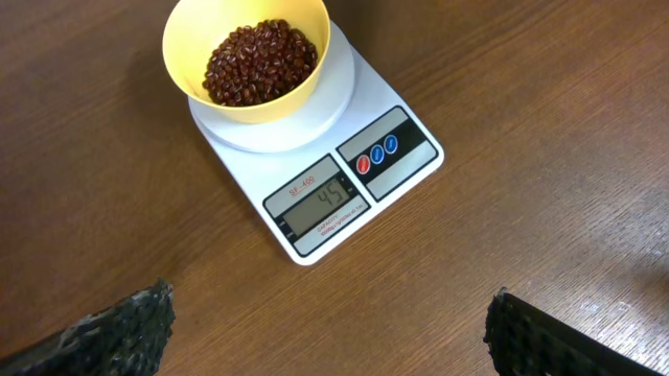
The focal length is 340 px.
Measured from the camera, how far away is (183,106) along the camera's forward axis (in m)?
0.321

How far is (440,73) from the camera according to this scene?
0.322 m

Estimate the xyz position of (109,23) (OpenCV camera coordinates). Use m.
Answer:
(-0.238, -0.175, 0.354)

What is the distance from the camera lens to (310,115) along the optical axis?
0.272 meters

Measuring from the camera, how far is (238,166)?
27.6 centimetres

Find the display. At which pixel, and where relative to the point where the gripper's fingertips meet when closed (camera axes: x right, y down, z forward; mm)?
[326,198], offset (-6, -26, 176)

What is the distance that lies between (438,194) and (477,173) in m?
0.040

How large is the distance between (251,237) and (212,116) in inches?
4.09

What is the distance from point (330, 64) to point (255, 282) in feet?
0.622

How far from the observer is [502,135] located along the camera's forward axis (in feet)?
0.992

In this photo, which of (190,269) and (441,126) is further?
(441,126)

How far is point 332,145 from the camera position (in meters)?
0.279

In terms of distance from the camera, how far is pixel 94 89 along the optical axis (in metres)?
0.330

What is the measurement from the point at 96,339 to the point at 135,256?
24.7 centimetres

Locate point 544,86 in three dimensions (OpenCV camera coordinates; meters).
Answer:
(0.196, -0.096, 0.315)

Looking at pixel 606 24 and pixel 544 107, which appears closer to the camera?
pixel 544 107

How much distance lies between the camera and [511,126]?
0.999 ft

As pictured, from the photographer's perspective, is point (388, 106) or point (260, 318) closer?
point (260, 318)
